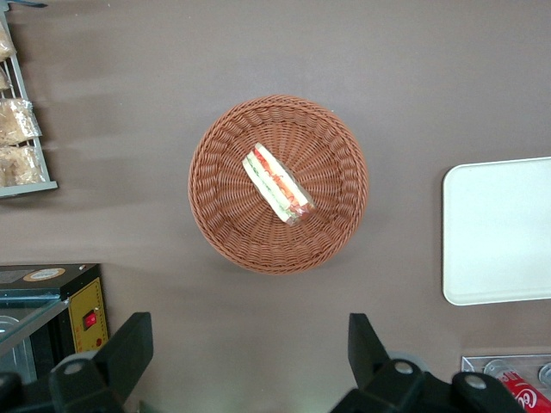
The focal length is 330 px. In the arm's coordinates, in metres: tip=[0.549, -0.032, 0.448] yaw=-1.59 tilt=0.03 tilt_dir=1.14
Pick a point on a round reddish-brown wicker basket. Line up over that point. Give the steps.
Round reddish-brown wicker basket: pixel (299, 131)
Going straight down, the gripper lands at: (274, 212)
Offset right in the picture ≈ 0.041 m
Offset up in the picture ≈ 0.123 m
Picture right, in the arm's axes = (cos(yaw), sin(yaw)) = (cos(-1.59), sin(-1.59)) = (-0.019, -1.000)
Picture up, in the arm's axes = (-sin(yaw), cos(yaw)) = (1.000, -0.019)
Move = offset right × picture right + offset up × picture up = 0.041 × (-0.019, -1.000) + 0.123 × (1.000, -0.019) = (0.122, -0.043) m
Goal = tip + move = (0.549, -0.032) + (0.122, -0.043) = (0.671, -0.075) m
Distance to move = √(0.122² + (-0.043)²) = 0.129 m
Lined up to begin with (within 0.02 m)? 0.129 ≥ 0.02, so no
